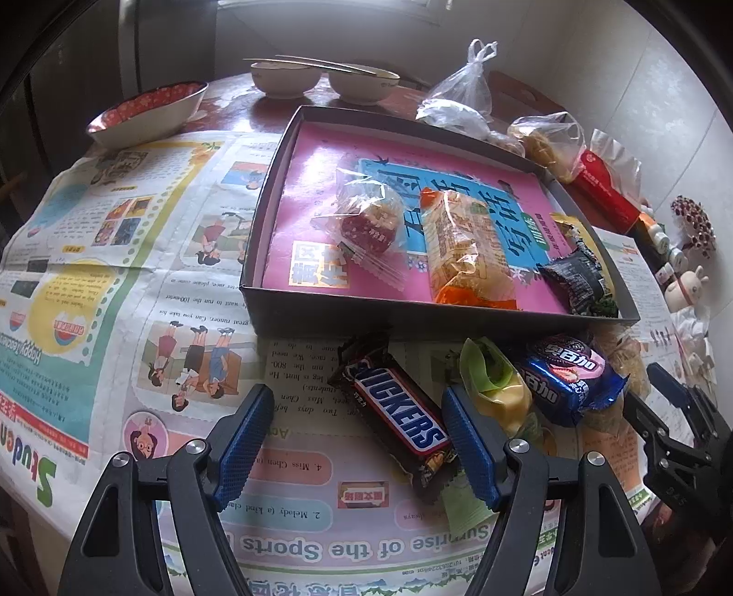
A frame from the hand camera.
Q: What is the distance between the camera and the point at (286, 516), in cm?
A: approx. 9cm
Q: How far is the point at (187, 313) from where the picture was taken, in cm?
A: approx. 13cm
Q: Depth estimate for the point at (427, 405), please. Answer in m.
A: approx. 0.12m
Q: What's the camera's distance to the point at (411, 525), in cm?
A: approx. 10cm
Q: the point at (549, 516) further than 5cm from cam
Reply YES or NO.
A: YES
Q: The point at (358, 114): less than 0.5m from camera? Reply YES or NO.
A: YES
